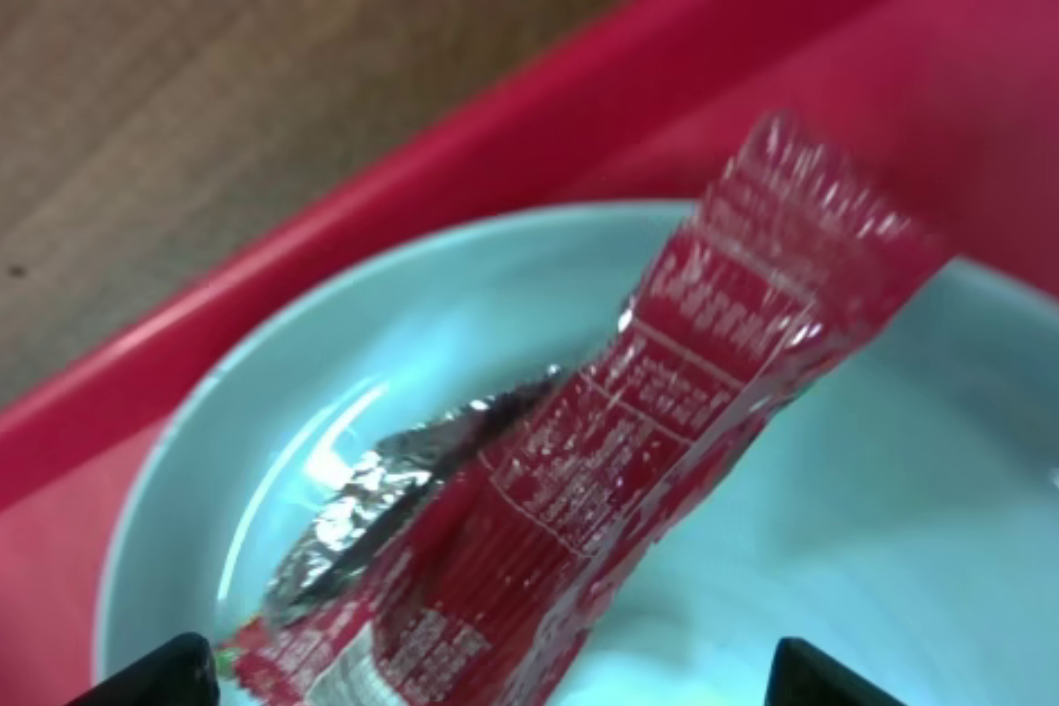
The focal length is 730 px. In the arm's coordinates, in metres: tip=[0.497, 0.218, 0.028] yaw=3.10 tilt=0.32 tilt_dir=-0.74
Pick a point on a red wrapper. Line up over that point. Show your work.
Red wrapper: at (403, 682)
Spot straight below the gripper: (494, 656)
Gap right in the picture ~ -0.016 m
Gap up in the picture ~ -0.011 m
Picture right, in the arm's axes = (cos(yaw), sin(yaw)) = (cos(3.10), sin(3.10)) = (-0.999, 0.042)
Picture up, in the arm's axes = (-sin(yaw), cos(yaw)) = (-0.042, -0.999)
Move = gap right * picture right + gap up * picture up = -0.016 * (-0.999, 0.042) + (-0.011) * (-0.042, -0.999) = (0.016, 0.010) m
Target = tip + move = (0.497, 0.218) + (0.016, 0.010) = (0.513, 0.228) m
Length of the move = sqrt(0.016**2 + 0.010**2) = 0.019 m
Lined up before the move (within 0.02 m)? 0.019 < 0.02, so yes
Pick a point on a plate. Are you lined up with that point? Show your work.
Plate: at (954, 527)
Spot straight below the gripper: (494, 656)
Gap right in the picture ~ 0.060 m
Gap up in the picture ~ 0.016 m
Picture right, in the arm's axes = (cos(yaw), sin(yaw)) = (cos(3.10), sin(3.10)) = (-0.999, 0.042)
Picture up, in the arm's axes = (-sin(yaw), cos(yaw)) = (-0.042, -0.999)
Move = gap right * picture right + gap up * picture up = 0.060 * (-0.999, 0.042) + 0.016 * (-0.042, -0.999) = (-0.061, -0.013) m
Target = tip + move = (0.497, 0.218) + (-0.061, -0.013) = (0.436, 0.205) m
Length of the move = sqrt((-0.061)**2 + (-0.013)**2) = 0.062 m
Lined up (within 0.02 m)? 0.062 >= 0.02, so no
